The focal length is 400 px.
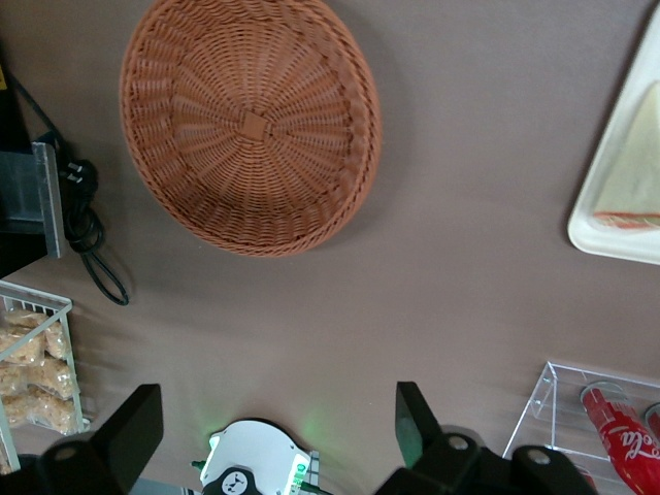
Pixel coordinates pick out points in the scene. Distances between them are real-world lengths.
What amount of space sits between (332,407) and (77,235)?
18.45 inches

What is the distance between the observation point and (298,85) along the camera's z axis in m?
0.429

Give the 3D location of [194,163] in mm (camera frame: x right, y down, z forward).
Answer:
(-171, -111, 494)

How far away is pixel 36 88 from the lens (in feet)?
1.671

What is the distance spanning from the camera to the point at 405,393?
0.144 meters

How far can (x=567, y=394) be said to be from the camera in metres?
0.555

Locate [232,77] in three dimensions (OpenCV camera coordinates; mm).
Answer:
(-111, -194, 441)

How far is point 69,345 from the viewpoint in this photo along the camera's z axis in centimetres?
67.2

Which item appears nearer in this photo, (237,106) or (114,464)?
(114,464)

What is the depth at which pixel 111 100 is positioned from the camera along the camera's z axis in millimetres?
496

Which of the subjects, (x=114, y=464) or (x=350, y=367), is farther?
(x=350, y=367)

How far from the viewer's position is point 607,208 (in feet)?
1.429

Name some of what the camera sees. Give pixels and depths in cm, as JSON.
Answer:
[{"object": "sandwich", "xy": [629, 217], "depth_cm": 43.6}, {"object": "basket", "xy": [248, 124], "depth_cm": 46.0}, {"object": "tray", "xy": [580, 228], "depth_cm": 44.9}]

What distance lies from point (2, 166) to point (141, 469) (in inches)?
20.91

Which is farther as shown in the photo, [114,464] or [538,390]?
[538,390]

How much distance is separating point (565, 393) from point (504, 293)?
186mm

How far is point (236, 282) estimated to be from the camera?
580 mm

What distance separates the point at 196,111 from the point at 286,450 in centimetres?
55.4
